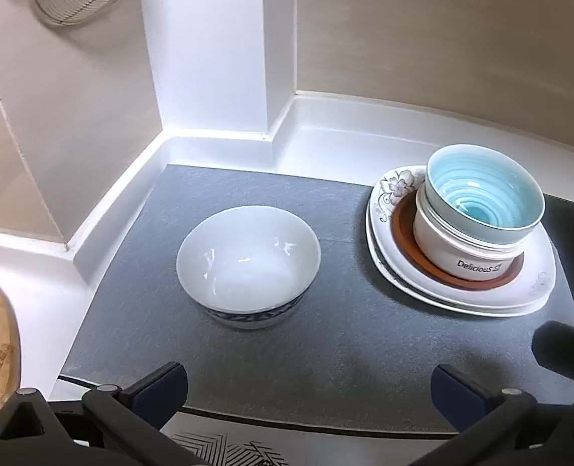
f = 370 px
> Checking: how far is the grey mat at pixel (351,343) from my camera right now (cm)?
About 30.3 cm
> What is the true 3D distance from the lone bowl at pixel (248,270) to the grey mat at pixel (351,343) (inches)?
About 4.5 in
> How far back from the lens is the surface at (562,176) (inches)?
About 19.7 in
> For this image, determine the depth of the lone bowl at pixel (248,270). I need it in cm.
About 34.6 cm
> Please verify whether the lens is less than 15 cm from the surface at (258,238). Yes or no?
No
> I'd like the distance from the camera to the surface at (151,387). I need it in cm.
About 10.7 cm
